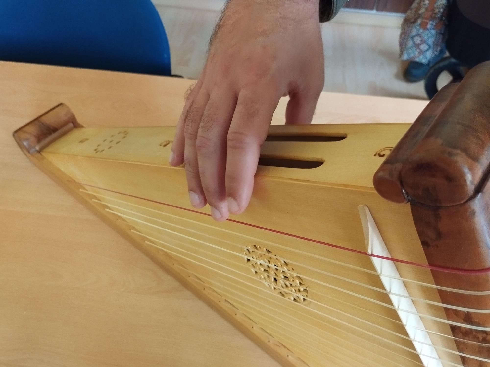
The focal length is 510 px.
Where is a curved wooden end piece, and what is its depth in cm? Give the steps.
Position in the image: (45, 129)
Opposite edges: (18, 144), (72, 113)
Span in the image = sqrt((72 - 18)**2 + (144 - 113)**2) = 62 px
Physical span ~ 8.6 cm
Depth = focal length * physical span / span in the image = 510 * 8.6 / 62 = 70.7 cm
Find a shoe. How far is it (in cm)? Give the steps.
Position in the image: (420, 68)
Opposite edges: (404, 78), (445, 51)
Span in the image = sqrt((445 - 404)**2 + (78 - 51)**2) = 49 px
Physical span ~ 14.2 cm
Depth = focal length * physical span / span in the image = 510 * 14.2 / 49 = 147.8 cm
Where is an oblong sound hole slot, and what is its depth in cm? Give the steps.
Position in the image: (304, 137)
Opposite edges: (265, 138), (346, 136)
Span in the image = sqrt((346 - 265)**2 + (138 - 136)**2) = 81 px
Physical span ~ 7.5 cm
Depth = focal length * physical span / span in the image = 510 * 7.5 / 81 = 47.2 cm
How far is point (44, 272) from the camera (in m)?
0.613
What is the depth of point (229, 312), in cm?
56.4
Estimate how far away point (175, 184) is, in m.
0.522
